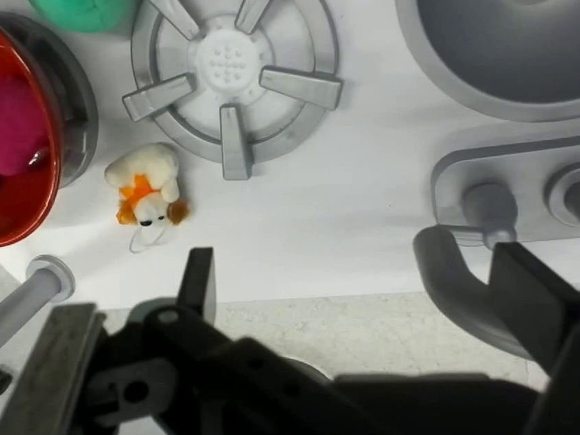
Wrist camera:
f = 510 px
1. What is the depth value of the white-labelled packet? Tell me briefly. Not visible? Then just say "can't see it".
can't see it
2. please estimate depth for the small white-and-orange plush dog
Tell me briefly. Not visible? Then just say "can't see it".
It's about 33 centimetres away.
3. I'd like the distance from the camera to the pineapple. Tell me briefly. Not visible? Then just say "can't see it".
can't see it
